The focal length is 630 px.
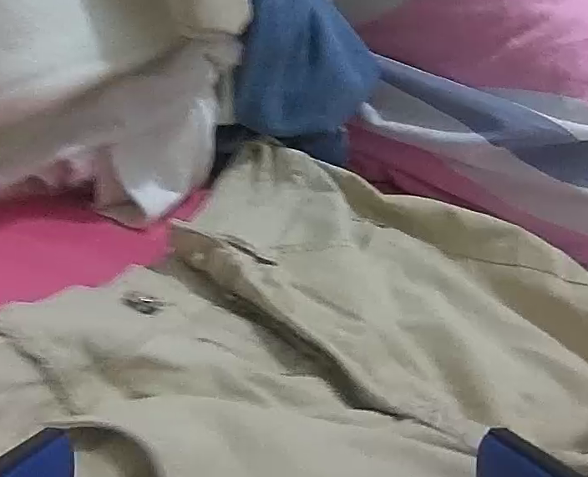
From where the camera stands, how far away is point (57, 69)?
0.919ft

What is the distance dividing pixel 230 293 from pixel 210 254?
0.023 m

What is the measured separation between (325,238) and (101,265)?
150 mm

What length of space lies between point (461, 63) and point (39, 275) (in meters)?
0.430

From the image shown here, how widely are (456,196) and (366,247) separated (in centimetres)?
19.5

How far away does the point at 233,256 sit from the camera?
31.7cm

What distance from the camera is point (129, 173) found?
0.359 m

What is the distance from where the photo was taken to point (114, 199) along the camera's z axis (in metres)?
0.364

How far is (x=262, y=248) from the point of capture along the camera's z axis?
0.374 m

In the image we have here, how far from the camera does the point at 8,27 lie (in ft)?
0.876

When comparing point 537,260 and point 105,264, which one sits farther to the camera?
point 537,260

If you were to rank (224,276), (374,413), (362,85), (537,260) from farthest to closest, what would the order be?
(362,85)
(537,260)
(224,276)
(374,413)

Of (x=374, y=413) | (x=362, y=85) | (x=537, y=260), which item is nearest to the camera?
(x=374, y=413)

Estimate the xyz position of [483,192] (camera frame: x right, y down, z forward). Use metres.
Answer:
(0.176, -0.045, 0.559)

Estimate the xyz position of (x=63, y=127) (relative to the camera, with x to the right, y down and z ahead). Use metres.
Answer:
(-0.125, -0.062, 0.318)

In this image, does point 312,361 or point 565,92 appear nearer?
point 312,361

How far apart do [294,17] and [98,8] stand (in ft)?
0.496

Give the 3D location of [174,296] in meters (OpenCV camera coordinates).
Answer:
(-0.058, 0.028, 0.298)

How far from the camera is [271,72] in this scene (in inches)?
16.65

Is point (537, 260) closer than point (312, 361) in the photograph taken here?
No

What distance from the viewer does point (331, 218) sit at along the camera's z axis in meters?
0.425

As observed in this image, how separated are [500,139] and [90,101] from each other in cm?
35.3

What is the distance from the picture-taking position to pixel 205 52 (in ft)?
1.162
